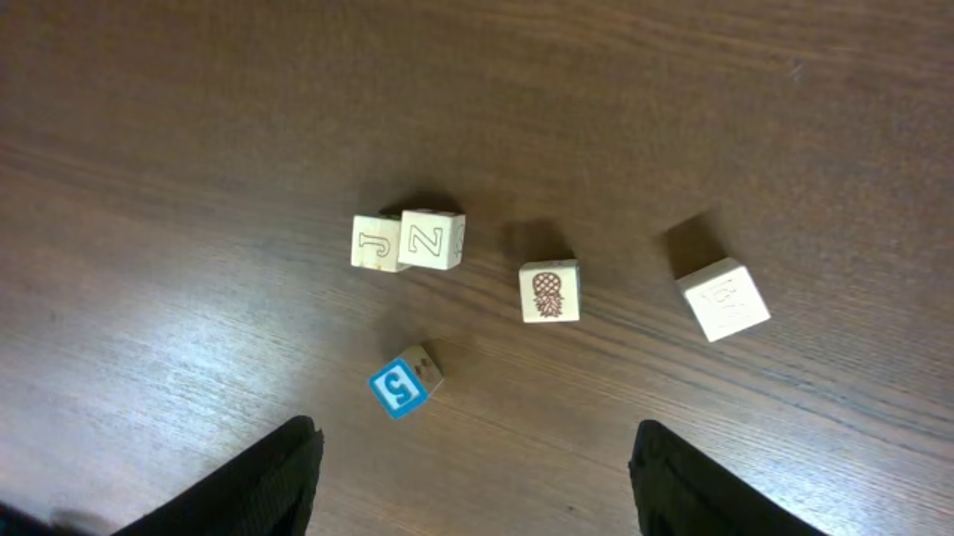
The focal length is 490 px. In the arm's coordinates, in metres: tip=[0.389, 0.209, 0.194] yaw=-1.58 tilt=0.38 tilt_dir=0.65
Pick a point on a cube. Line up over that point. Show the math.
Cube: pixel (720, 291)
Going straight down, the gripper lands at: (550, 292)
Offset right in the picture ~ 0.083 m
Offset up in the picture ~ 0.005 m
Picture right, in the arm's axes = (cos(yaw), sin(yaw)) = (cos(-1.58), sin(-1.58)) = (-0.009, -1.000)
Picture up, in the arm's axes = (-sin(yaw), cos(yaw)) = (1.000, -0.009)
Move = offset right * picture right + offset up * picture up = 0.083 * (-0.009, -1.000) + 0.005 * (1.000, -0.009) = (0.004, -0.083) m
Goal = tip + move = (0.389, 0.209) + (0.004, -0.083) = (0.393, 0.126) m
Length of the move = sqrt(0.004**2 + (-0.083)**2) = 0.083 m
Lined up to begin with (within 0.02 m)? 0.083 >= 0.02, so no
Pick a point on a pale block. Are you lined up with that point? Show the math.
Pale block: pixel (433, 230)
Going straight down, the gripper lands at: (550, 292)
Offset right in the picture ~ -0.065 m
Offset up in the picture ~ 0.032 m
Picture right, in the arm's axes = (cos(yaw), sin(yaw)) = (cos(-1.58), sin(-1.58)) = (-0.009, -1.000)
Picture up, in the arm's axes = (-sin(yaw), cos(yaw)) = (1.000, -0.009)
Move = offset right * picture right + offset up * picture up = -0.065 * (-0.009, -1.000) + 0.032 * (1.000, -0.009) = (0.033, 0.065) m
Goal = tip + move = (0.389, 0.209) + (0.033, 0.065) = (0.422, 0.274) m
Length of the move = sqrt(0.033**2 + 0.065**2) = 0.073 m
Lined up (within 0.02 m)? 0.073 >= 0.02, so no
